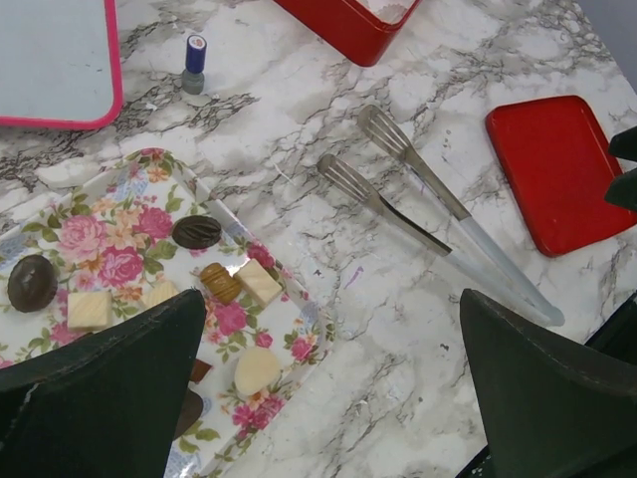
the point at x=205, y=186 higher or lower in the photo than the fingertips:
higher
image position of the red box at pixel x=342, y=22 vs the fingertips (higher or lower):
higher
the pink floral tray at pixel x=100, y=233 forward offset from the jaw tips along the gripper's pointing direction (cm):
12.6
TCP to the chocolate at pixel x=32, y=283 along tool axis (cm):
7.5
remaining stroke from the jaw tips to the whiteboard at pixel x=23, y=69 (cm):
18.1
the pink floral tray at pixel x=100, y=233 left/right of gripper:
left
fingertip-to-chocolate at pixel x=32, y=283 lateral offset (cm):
left by 19.4
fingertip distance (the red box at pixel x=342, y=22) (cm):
35.3
